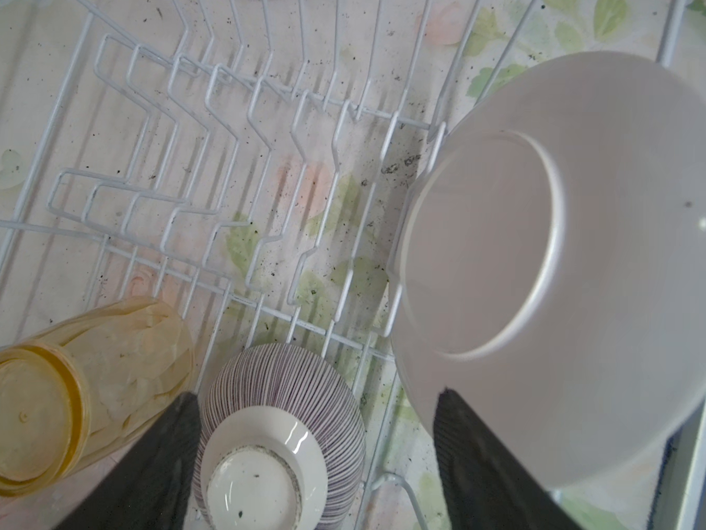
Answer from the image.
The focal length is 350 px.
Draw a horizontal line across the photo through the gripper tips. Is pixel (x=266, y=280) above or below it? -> Above
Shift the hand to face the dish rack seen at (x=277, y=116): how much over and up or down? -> Left: 3.0 centimeters, up: 2.6 centimeters
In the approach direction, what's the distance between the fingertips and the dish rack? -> 22.2 centimeters
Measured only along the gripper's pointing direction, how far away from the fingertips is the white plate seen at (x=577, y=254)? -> 3.6 centimeters
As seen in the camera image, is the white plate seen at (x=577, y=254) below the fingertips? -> No
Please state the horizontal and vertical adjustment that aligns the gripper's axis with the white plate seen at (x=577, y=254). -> Right: 8.6 centimeters, up: 2.4 centimeters
